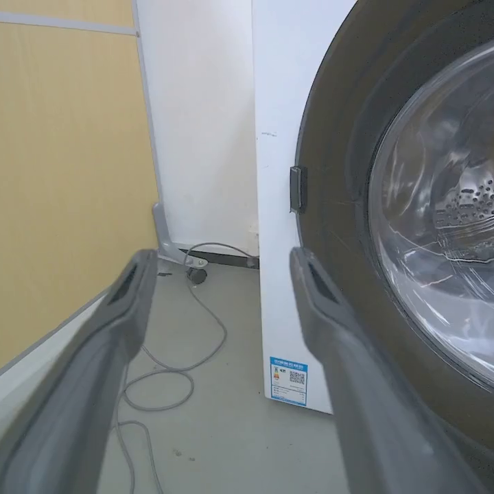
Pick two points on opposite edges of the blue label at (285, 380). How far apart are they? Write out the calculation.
Actual size ≈ 7.1 cm
Opposite edges: (269, 380), (307, 382)
Apparent size = sqrt((307 - 269)^2 + (382 - 380)^2) = 38 px
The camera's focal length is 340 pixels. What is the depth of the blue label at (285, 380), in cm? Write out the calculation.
Depth = focal length * actual size / apparent size = 340 * 7.1 / 38 = 63.5 cm
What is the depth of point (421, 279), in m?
0.48
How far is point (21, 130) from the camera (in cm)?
71.2
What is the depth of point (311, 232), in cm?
45.0
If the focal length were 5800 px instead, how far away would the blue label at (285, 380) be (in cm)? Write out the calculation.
Depth = focal length * actual size / apparent size = 5800 * 7.1 / 38 = 1083.7 cm
